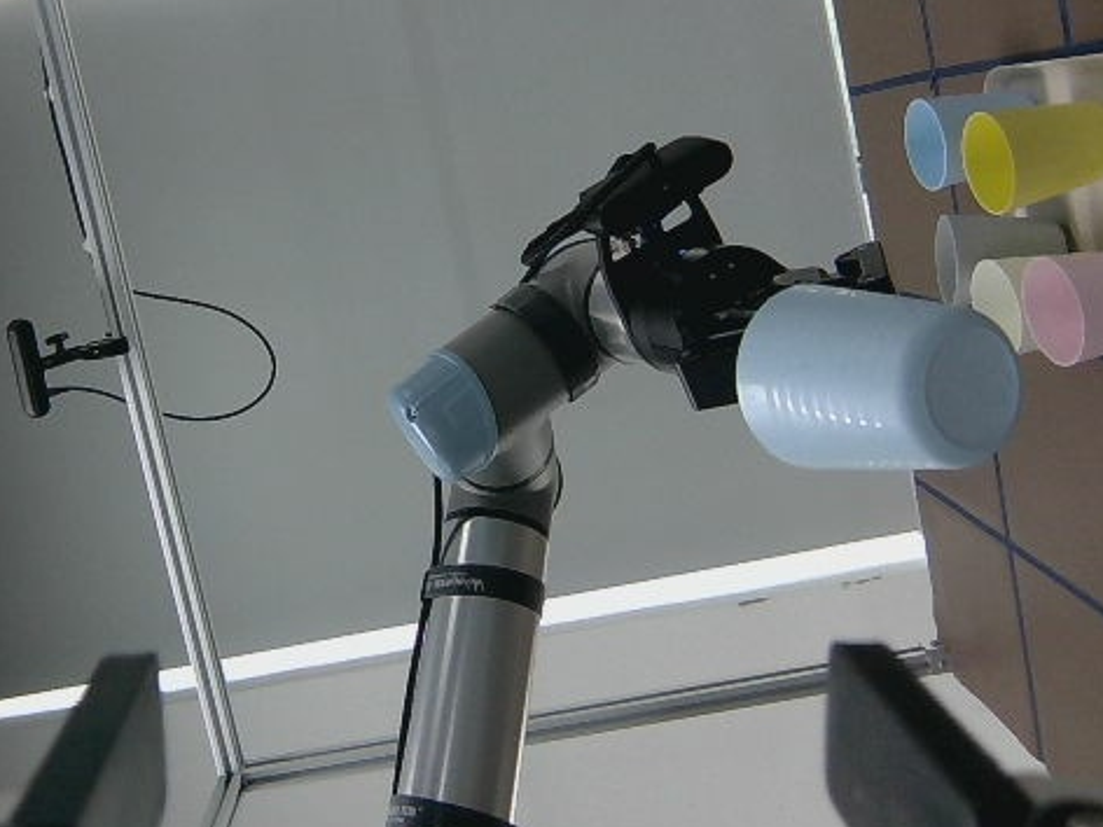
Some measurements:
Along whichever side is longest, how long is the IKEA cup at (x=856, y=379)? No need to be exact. I make the IKEA cup at (x=856, y=379) about 0.10 m.
